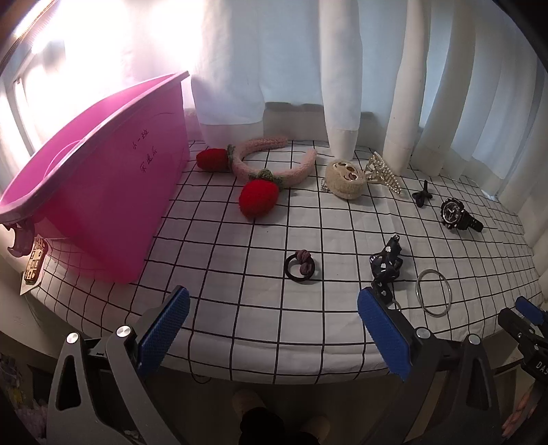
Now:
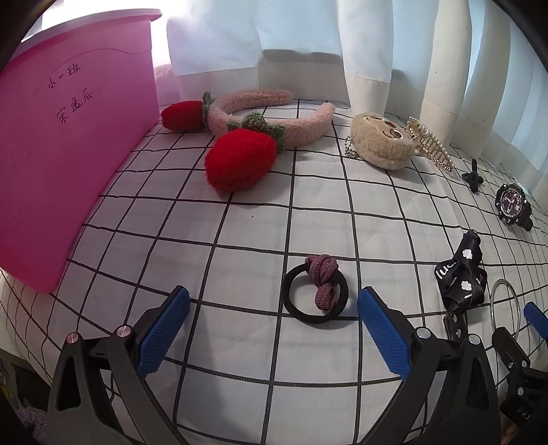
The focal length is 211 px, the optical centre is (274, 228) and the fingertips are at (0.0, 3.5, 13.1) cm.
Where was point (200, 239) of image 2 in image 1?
[240, 244]
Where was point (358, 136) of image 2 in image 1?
[329, 179]
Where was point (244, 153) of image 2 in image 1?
[260, 196]
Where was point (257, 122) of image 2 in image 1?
[267, 176]
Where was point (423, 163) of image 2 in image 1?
[378, 190]
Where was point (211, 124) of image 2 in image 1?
[235, 170]
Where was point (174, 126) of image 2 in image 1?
[207, 168]
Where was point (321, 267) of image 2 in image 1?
[302, 255]
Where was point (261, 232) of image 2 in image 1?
[272, 240]
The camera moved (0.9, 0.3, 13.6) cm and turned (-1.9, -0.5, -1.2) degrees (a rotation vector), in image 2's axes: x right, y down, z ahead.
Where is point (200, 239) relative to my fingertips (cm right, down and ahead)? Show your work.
Match in image 1: (240, 244)
Lens distortion: too large to triangulate
Estimated depth: about 13.8 cm
Right of the camera: about -5.1 cm
Down from the camera: about 0.8 cm
From the fingertips = (right, down, depth) - fingertips = (-5.1, 0.8, 13.8) - (0.0, 3.5, 13.1) = (-5.1, -2.7, 0.7) cm
Would the fingertips close on that exact spot? no
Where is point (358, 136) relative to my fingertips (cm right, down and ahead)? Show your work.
Match in image 1: (329, 179)
Lens distortion: too large to triangulate
Estimated depth: about 17.9 cm
Right of the camera: about 8.2 cm
Down from the camera: about -9.0 cm
From the fingertips = (right, down, depth) - fingertips = (8.2, -9.0, 17.9) - (0.0, 3.5, 13.1) = (8.2, -12.5, 4.8) cm
Would the fingertips close on that exact spot? no
